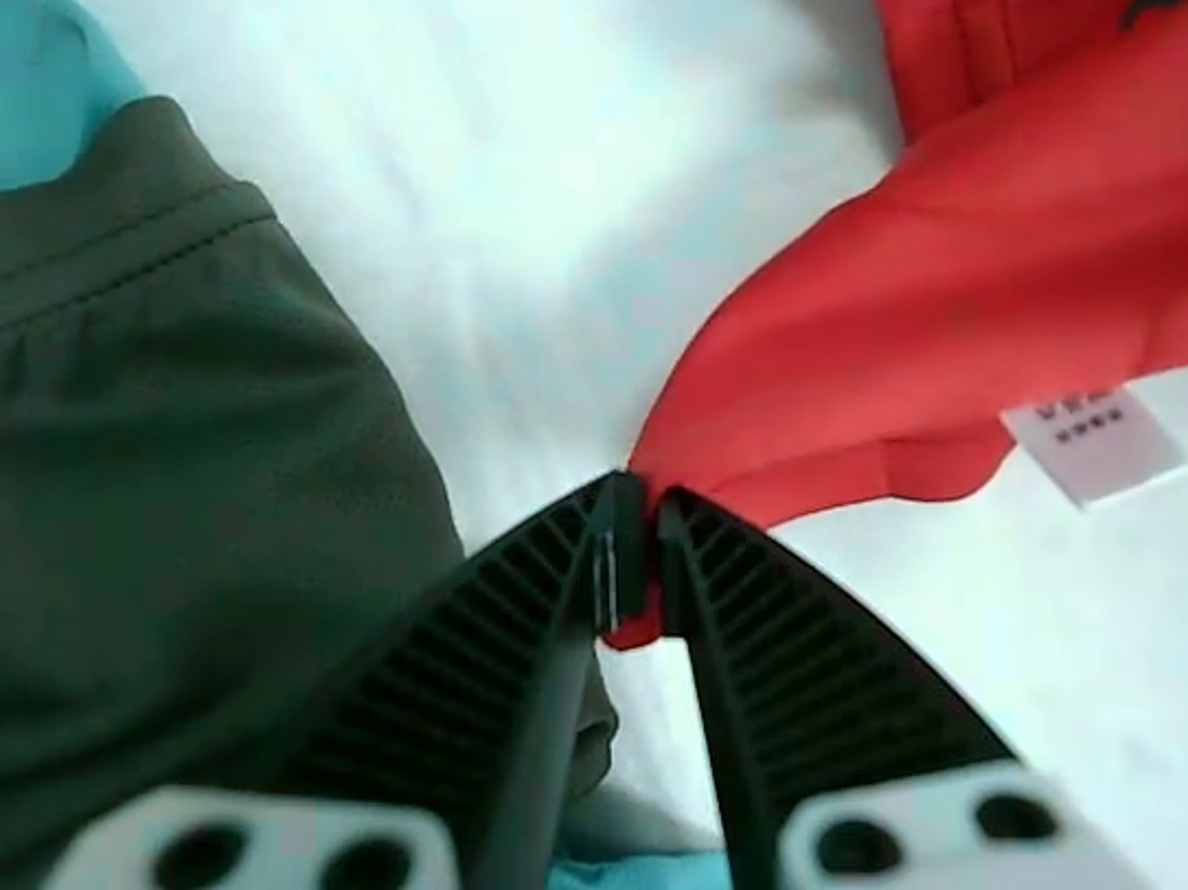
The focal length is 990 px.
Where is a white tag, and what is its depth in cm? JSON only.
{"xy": [1099, 441], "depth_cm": 14.3}
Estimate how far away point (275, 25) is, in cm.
16.5
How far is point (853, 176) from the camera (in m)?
0.160
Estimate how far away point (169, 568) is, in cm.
15.2
